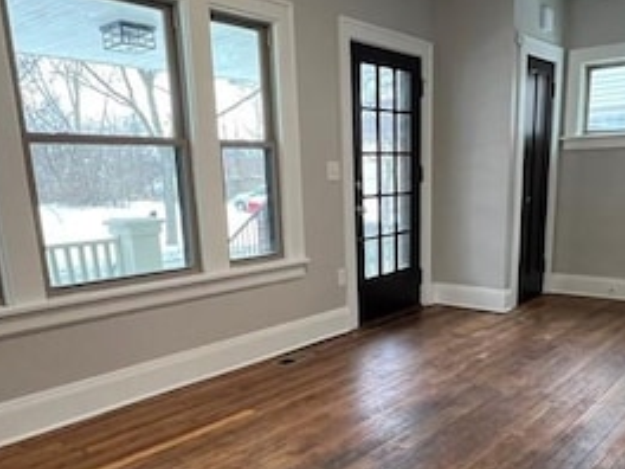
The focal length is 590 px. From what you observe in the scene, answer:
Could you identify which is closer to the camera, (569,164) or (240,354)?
(240,354)

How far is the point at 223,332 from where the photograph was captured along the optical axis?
369cm

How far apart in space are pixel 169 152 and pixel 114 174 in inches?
13.2

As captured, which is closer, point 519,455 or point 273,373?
point 519,455

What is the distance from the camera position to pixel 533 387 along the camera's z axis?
314 centimetres

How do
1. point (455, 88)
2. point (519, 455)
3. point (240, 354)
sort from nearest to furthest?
point (519, 455) → point (240, 354) → point (455, 88)

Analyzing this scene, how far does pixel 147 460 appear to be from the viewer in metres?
2.52

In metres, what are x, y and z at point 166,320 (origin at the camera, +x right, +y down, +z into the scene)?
(-0.81, 0.52, 3.41)

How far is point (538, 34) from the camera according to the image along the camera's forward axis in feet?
16.7

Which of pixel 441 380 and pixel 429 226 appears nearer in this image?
pixel 441 380

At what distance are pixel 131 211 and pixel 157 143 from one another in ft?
1.30

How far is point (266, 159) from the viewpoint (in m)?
3.99

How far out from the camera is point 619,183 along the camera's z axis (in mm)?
5264

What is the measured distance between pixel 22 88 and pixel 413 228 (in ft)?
10.6

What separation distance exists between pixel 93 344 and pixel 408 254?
293cm

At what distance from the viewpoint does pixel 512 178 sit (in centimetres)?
488

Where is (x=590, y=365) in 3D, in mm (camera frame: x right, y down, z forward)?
(1737, 825, 3454)

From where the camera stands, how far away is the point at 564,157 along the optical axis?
18.3ft

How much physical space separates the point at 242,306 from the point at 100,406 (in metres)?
1.06

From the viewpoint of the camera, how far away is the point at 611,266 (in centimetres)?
532

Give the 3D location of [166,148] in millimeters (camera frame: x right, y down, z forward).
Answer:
(-775, -433, 3443)

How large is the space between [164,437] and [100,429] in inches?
14.2

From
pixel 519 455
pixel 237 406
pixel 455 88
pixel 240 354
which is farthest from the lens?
pixel 455 88
